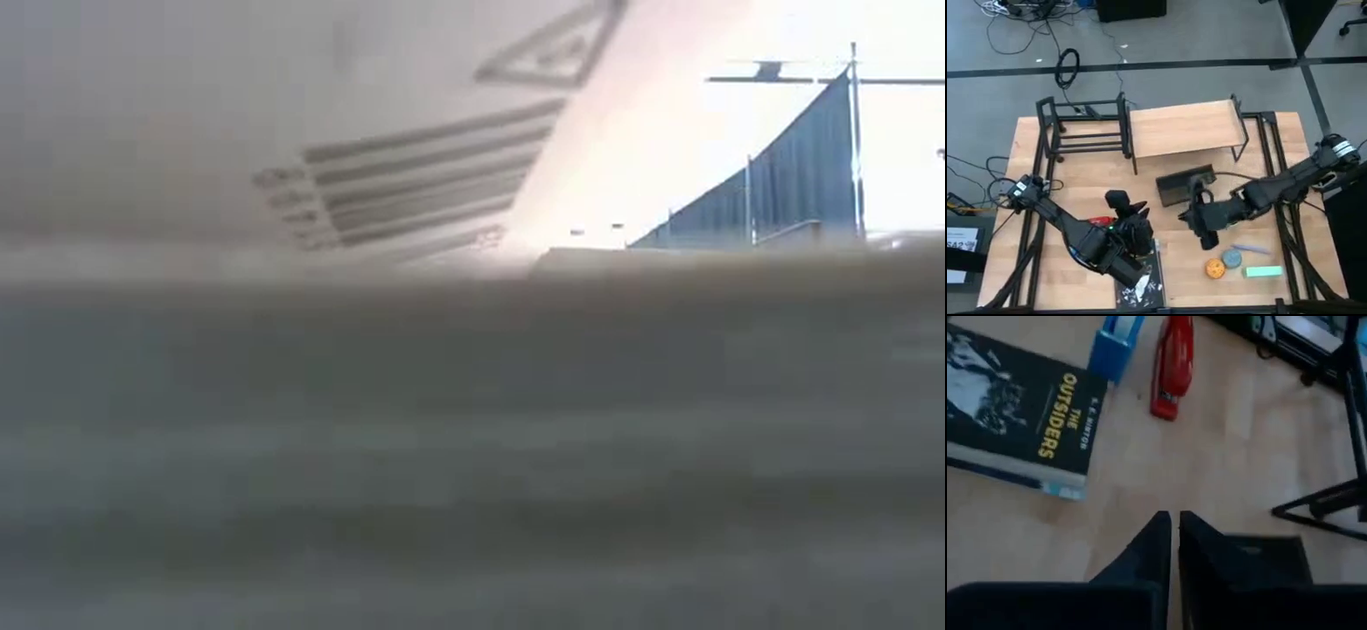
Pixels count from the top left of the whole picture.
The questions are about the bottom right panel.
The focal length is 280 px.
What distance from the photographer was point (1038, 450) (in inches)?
10.92

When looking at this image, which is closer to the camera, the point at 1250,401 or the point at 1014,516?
the point at 1014,516

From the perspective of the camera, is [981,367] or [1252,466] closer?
[981,367]

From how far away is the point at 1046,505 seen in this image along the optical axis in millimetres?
290

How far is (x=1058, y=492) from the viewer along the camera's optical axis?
0.945ft

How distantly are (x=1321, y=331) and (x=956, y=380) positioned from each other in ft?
2.452

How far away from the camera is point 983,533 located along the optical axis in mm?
258

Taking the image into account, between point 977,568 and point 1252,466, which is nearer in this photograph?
point 977,568

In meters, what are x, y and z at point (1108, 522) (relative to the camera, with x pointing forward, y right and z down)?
(0.309, -0.053, 0.055)

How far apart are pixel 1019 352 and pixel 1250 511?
0.354 meters

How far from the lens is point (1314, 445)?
0.507 m

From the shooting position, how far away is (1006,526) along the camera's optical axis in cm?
26.8

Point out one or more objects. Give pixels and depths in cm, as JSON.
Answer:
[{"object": "blue tape dispenser", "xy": [1114, 341], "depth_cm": 32.7}, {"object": "red stapler", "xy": [1172, 364], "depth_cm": 36.7}]

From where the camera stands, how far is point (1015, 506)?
10.93 inches

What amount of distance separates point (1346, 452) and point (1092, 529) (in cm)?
49.1

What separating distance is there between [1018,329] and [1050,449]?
0.192 meters

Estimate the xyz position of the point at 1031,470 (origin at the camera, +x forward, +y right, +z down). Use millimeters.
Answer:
(266, -120, -2)

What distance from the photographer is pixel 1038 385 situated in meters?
0.312
